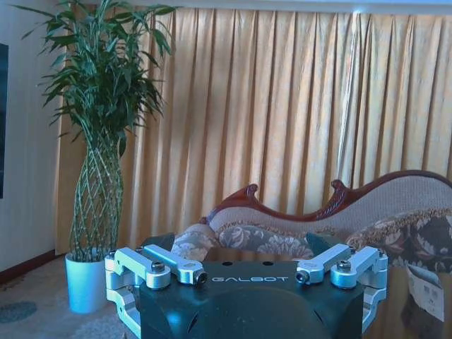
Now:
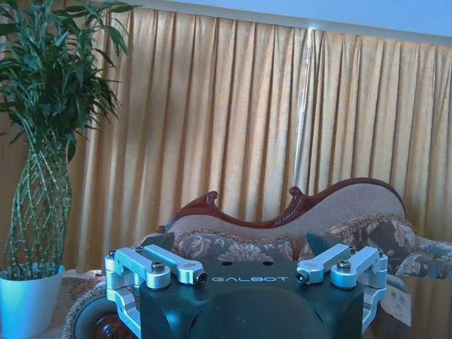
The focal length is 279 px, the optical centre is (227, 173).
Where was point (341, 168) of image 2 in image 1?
[390, 159]
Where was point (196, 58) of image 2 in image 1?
[236, 52]
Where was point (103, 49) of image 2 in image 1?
[148, 50]
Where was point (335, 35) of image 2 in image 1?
[383, 17]
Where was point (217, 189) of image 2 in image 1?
[258, 182]
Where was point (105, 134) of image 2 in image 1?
[152, 131]
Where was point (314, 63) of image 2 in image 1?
[360, 50]
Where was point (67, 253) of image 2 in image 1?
[120, 240]
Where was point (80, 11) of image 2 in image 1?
[127, 17]
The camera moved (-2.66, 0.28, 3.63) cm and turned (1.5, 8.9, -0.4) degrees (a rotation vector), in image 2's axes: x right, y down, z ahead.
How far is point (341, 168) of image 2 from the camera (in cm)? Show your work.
Same point in image 1: (390, 159)
Lens distortion: small
Corrected for the turn = (390, 159) rotated by (-1.5, -8.9, 0.4) degrees = (336, 168)
Parallax in x = 336 − 341 = -5 px, too small to triangulate
Depth by eye ≈ 249.9 cm
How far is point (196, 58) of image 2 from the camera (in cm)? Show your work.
Same point in image 1: (236, 52)
Lens distortion: small
Corrected for the turn = (236, 52) rotated by (-1.5, -8.9, 0.4) degrees = (193, 60)
Parallax in x = 193 − 196 = -3 px, too small to triangulate
Depth by eye ≈ 237.5 cm
